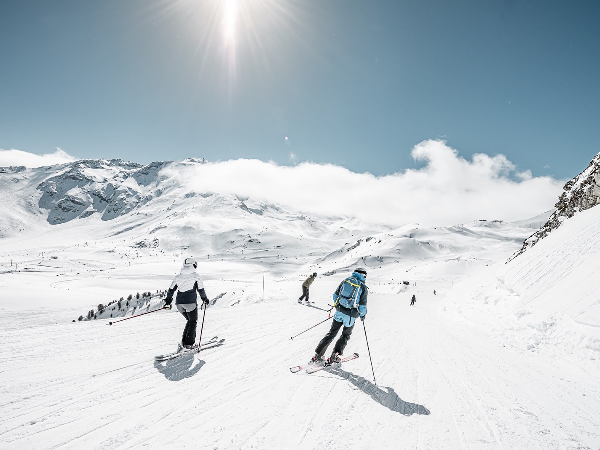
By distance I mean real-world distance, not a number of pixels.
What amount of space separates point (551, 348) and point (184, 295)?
409 inches

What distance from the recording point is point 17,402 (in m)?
4.40

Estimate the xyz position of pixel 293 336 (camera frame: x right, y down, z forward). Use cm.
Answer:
(-18, 362, 880)

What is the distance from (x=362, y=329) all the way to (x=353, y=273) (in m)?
4.95

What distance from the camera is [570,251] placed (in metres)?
11.6

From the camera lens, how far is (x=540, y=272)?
11.5 metres

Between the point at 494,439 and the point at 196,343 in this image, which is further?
the point at 196,343

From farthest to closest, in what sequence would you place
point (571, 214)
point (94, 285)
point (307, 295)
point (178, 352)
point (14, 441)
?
point (94, 285) → point (571, 214) → point (307, 295) → point (178, 352) → point (14, 441)

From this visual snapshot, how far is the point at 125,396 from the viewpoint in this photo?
472cm

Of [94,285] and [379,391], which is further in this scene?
[94,285]

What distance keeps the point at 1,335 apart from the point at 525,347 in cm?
1464

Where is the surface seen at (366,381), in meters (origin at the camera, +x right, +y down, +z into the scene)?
(1.42, 3.30, 5.65)

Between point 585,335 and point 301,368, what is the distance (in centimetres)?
792

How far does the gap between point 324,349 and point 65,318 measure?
61.8 ft

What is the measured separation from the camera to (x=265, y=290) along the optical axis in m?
34.3

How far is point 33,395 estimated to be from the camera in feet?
15.2

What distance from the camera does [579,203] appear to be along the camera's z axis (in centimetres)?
1948

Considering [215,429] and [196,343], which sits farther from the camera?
[196,343]

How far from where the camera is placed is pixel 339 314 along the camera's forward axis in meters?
6.34

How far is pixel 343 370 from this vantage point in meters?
6.17

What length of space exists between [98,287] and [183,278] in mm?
53048

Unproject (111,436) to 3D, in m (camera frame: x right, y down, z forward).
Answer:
(-2.46, 2.77, 3.67)

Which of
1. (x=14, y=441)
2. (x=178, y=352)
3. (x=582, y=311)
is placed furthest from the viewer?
(x=582, y=311)
